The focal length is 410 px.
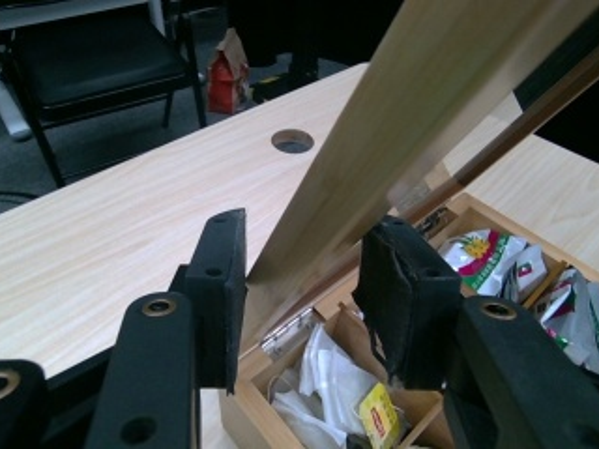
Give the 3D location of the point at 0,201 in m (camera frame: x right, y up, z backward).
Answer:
(-0.942, 0.074, -1.211)

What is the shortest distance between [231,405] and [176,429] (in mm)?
174

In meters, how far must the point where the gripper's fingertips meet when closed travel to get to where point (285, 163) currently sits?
0.338

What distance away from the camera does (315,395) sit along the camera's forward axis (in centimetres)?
20.7

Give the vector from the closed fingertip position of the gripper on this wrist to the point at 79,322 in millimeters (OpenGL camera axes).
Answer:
(-165, -66, -176)

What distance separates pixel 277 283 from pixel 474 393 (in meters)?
0.051

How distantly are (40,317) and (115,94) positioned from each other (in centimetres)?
81.7

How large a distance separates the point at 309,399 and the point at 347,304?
0.057 meters

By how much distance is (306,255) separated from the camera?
0.089m

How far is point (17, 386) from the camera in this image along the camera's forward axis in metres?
0.052

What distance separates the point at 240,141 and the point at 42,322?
0.903 ft

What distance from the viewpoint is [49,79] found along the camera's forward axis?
3.035 feet

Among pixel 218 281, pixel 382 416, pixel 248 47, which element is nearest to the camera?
pixel 218 281

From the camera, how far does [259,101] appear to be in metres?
1.643

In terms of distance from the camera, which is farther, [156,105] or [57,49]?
[156,105]

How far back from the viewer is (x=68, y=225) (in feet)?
1.161

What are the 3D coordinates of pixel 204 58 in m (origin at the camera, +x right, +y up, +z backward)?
(-0.455, 0.795, -1.918)

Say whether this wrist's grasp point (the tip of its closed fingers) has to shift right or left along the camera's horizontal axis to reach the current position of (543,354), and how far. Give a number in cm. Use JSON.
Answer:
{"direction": "right", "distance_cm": 3.2}

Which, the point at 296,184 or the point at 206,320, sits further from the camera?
the point at 296,184

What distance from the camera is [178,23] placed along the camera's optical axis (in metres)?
1.062

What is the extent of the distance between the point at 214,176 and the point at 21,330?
219 millimetres

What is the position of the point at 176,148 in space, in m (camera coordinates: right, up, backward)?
(-0.138, 0.085, -0.447)

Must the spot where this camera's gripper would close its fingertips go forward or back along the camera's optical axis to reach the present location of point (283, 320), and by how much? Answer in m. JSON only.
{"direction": "forward", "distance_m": 0.108}

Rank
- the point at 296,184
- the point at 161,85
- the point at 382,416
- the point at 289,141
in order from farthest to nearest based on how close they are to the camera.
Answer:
the point at 161,85, the point at 289,141, the point at 296,184, the point at 382,416

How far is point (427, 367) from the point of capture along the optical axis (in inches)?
3.15

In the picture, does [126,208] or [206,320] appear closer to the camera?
[206,320]

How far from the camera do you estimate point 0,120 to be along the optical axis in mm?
1497
